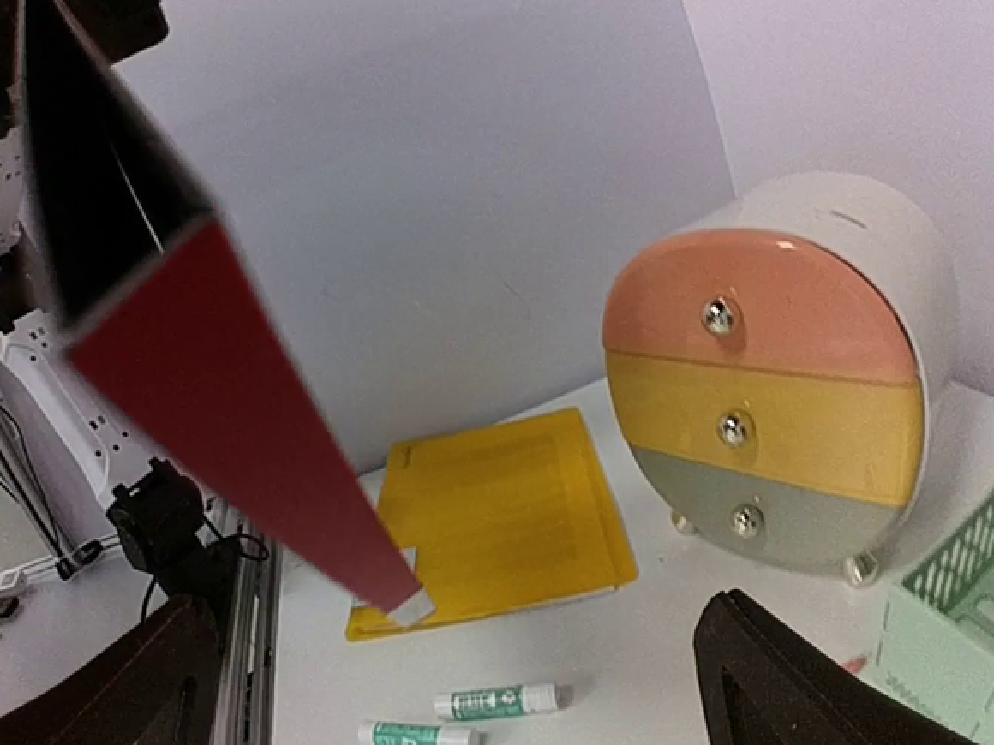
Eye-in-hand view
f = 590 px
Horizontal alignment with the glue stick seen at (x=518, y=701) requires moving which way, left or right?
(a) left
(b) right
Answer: b
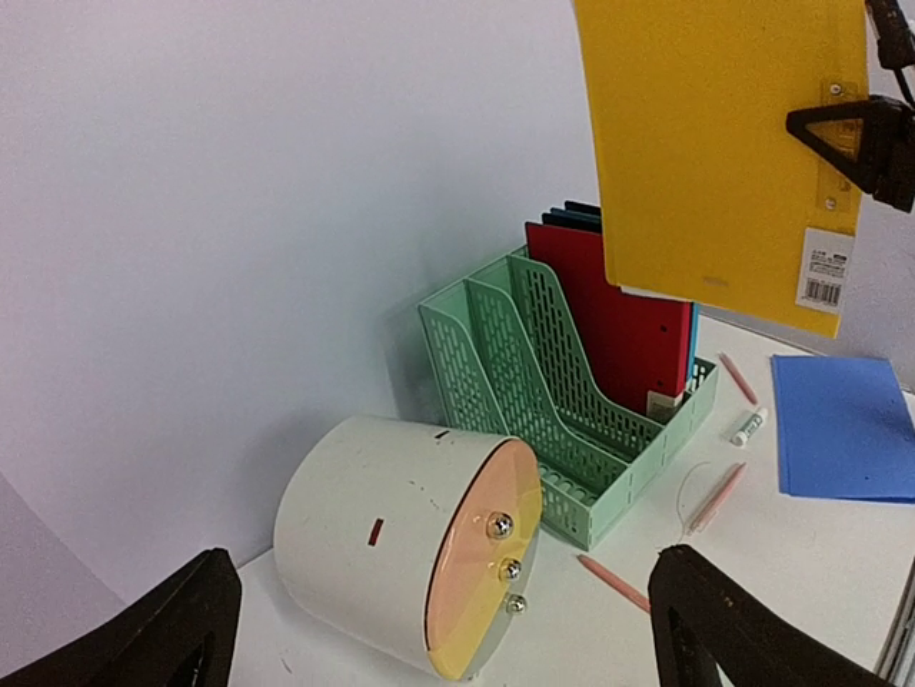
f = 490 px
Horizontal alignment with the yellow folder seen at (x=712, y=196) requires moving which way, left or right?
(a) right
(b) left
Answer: a
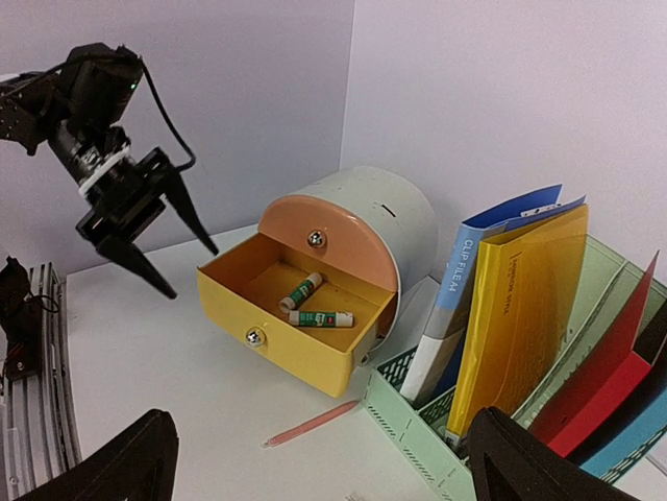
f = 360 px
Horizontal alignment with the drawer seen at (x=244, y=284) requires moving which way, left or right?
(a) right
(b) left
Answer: b
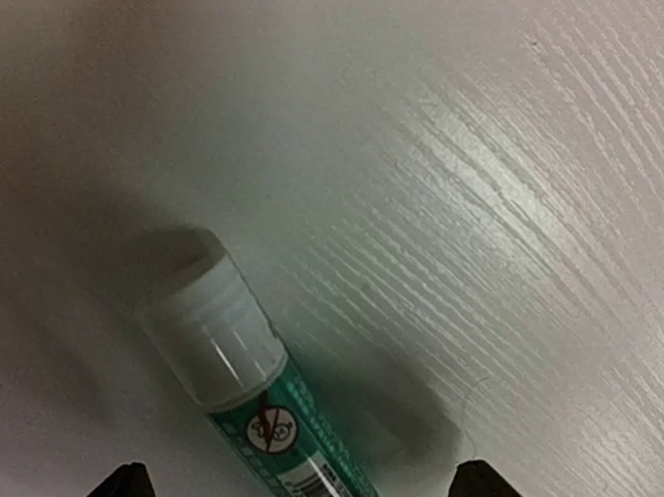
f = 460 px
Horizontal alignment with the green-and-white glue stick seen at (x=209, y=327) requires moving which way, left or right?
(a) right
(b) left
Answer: b
